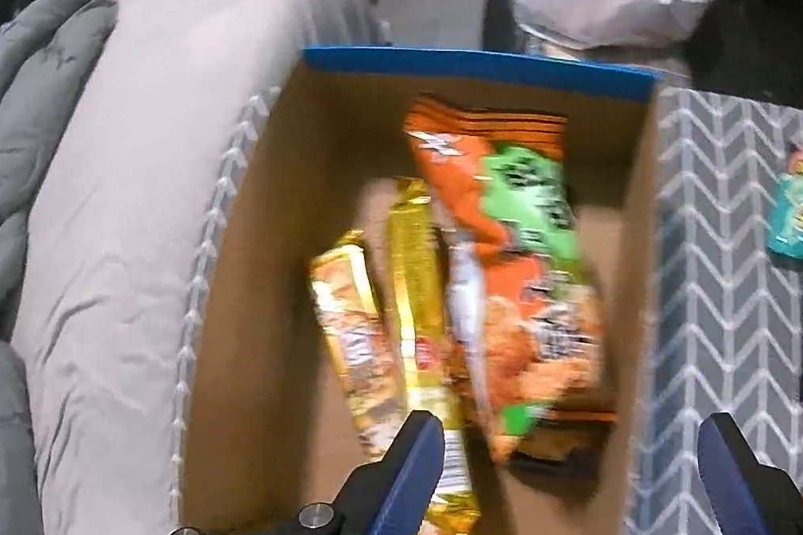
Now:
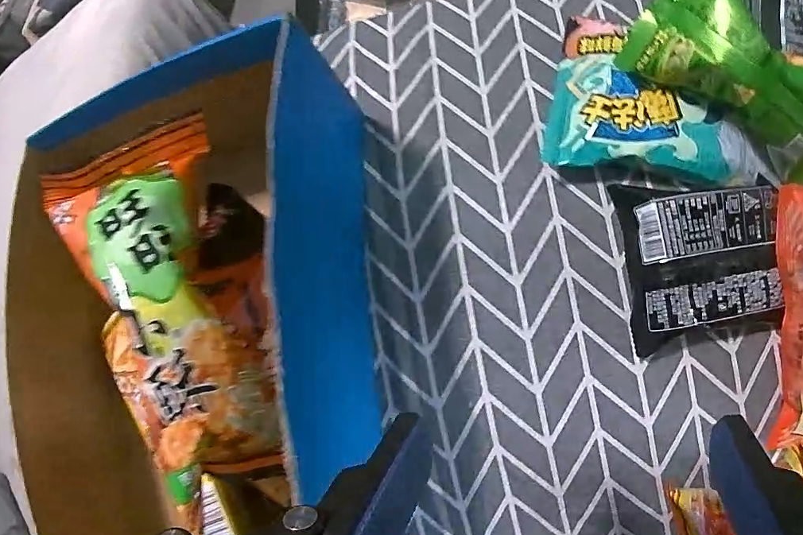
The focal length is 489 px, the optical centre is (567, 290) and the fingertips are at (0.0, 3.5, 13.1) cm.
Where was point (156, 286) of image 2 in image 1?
[564, 246]
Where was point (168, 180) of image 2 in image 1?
[555, 164]
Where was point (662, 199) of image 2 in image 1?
out of view
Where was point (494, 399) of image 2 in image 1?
[694, 413]
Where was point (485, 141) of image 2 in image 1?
[717, 216]
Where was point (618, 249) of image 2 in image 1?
[799, 322]
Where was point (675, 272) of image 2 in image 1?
out of view
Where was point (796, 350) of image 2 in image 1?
out of view
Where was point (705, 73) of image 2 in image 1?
out of view
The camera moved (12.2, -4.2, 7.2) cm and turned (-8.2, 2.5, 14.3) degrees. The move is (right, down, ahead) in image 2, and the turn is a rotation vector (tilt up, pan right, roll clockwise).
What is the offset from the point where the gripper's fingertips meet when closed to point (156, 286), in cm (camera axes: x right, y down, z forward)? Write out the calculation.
Same point in image 1: (564, 246)
Lens distortion: too large to triangulate
Depth by eye: about 11.9 cm
Right of the camera: about -13.6 cm
Down from the camera: about -0.1 cm
Offset = (right, down, depth) - fingertips = (-13.6, -0.1, 11.9) - (0.0, 3.5, 13.1) = (-13.6, -3.6, -1.2) cm
Between the fingers? no
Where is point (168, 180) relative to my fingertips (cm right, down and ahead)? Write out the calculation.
Same point in image 1: (555, 164)
Lens distortion: too large to triangulate
Depth by eye: about 13.9 cm
Right of the camera: about -15.5 cm
Down from the camera: about -4.3 cm
Offset = (right, down, depth) - fingertips = (-15.5, -4.3, 13.9) - (0.0, 3.5, 13.1) = (-15.5, -7.8, 0.8) cm
Between the fingers? no
